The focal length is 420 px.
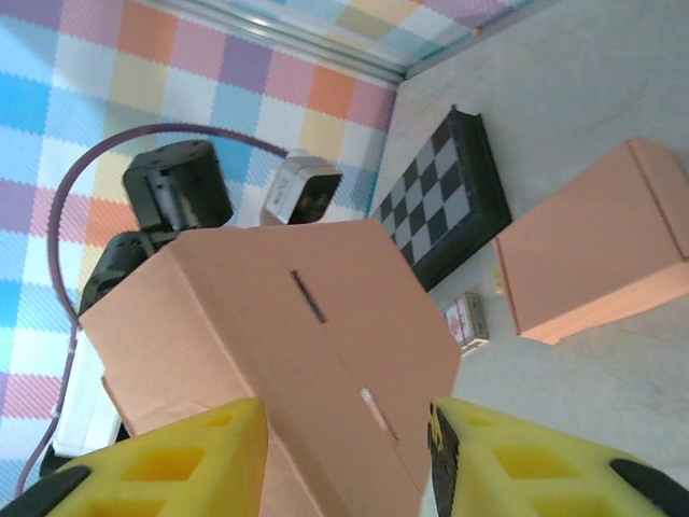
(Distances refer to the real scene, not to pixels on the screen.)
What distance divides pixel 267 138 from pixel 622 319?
68.9 cm

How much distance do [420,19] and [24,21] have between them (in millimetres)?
646

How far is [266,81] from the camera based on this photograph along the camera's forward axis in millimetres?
817

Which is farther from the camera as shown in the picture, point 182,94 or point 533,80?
point 182,94

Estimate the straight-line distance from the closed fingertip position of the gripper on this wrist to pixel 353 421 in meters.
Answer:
0.04

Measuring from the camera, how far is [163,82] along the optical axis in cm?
76.5

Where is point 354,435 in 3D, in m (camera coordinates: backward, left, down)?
(-0.125, -0.005, 0.052)

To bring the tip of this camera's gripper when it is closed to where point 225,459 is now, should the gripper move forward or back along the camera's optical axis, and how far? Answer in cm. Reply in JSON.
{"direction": "back", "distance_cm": 2.7}

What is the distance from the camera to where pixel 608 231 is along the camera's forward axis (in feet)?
1.00

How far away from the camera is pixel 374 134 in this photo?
89.8 centimetres

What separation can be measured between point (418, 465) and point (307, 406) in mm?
56

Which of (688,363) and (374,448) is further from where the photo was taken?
(688,363)

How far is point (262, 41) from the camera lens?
2.623 ft

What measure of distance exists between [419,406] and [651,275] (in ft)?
0.67

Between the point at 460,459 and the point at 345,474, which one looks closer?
the point at 460,459

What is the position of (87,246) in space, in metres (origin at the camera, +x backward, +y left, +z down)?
(-0.771, 0.462, -0.026)

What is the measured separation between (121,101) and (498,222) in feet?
2.23

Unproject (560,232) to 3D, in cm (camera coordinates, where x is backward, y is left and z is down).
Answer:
(-34.4, -18.1, -2.3)

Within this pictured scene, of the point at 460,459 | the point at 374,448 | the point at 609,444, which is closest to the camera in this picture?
the point at 460,459

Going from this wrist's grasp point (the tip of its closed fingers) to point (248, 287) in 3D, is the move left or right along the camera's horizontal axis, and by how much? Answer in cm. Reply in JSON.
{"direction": "left", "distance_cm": 2.8}

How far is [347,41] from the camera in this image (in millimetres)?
796

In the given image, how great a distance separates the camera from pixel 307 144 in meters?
0.86

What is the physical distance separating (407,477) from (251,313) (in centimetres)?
7.4

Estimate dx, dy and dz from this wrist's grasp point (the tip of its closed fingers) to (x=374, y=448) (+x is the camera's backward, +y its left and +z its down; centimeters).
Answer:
(-3.6, -0.9, 2.3)

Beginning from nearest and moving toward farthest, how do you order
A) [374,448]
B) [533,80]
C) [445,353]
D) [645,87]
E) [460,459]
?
[460,459], [374,448], [445,353], [645,87], [533,80]

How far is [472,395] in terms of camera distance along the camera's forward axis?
47.3cm

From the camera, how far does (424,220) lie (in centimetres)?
56.1
